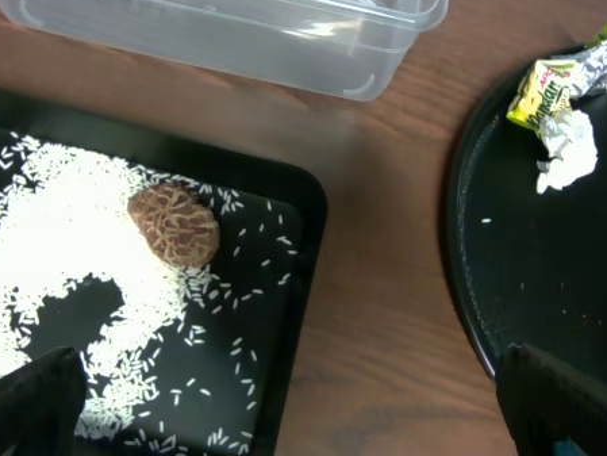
axial distance tip to the round black tray near (x=584, y=268): 7.6 inches
lateral move to align with the round black tray near (x=584, y=268): Right by 8.2 inches
